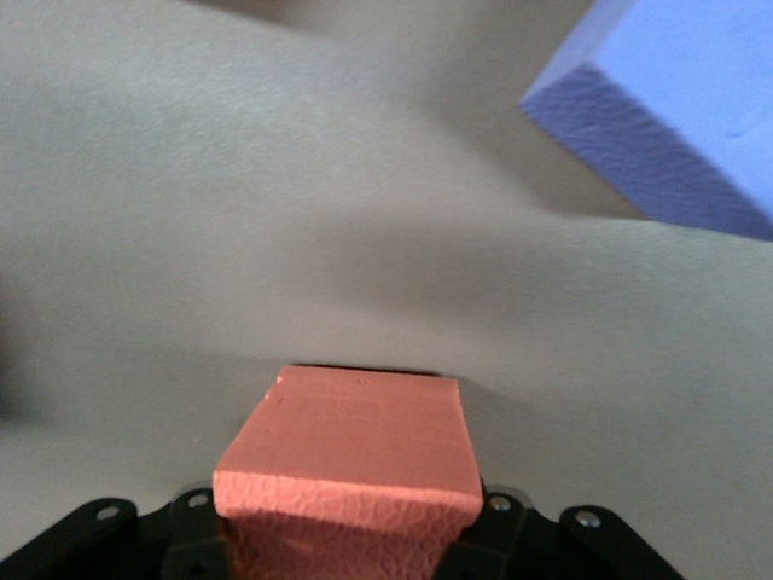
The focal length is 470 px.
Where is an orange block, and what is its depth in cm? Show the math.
Position in the image: (347, 477)
Edge pixels: (215, 473), (477, 473)
Size in pixels = 477 − 215 = 262 px
Actual size ≈ 5.9 cm
Distance = focal length × actual size / size in pixels = 470 × 5.9 / 262 = 10.6 cm
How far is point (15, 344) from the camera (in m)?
0.166
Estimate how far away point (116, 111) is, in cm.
14.7
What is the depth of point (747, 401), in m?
0.167
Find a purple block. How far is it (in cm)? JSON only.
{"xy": [656, 90], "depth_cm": 8.8}
